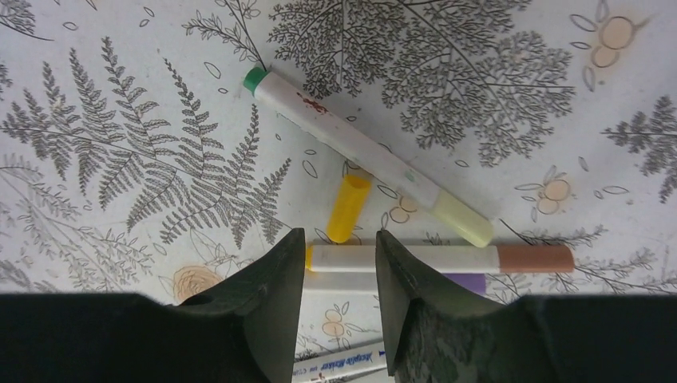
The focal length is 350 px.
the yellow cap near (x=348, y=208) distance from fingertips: 0.014 m
